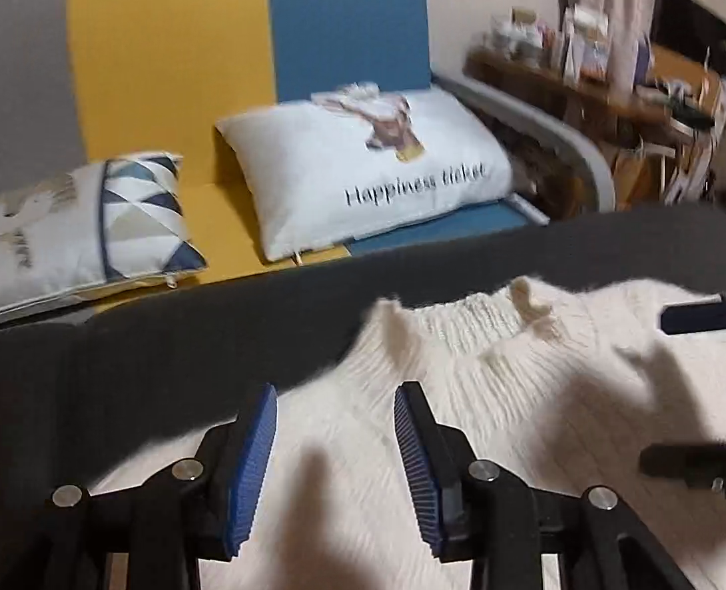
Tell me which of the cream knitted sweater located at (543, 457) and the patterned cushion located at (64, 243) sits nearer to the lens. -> the cream knitted sweater
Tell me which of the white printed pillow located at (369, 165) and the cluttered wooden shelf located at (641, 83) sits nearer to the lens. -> the white printed pillow
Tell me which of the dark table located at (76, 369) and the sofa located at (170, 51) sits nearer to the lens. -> the dark table
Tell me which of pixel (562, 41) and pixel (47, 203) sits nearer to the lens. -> pixel (47, 203)
